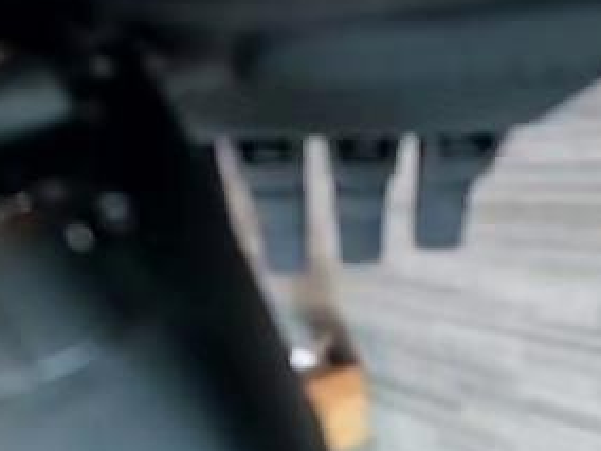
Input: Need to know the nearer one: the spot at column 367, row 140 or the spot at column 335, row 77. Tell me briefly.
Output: Should be the spot at column 335, row 77.
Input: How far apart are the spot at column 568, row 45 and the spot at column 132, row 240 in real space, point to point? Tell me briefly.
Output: 44 millimetres or so.
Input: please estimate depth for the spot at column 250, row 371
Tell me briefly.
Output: 60 millimetres.
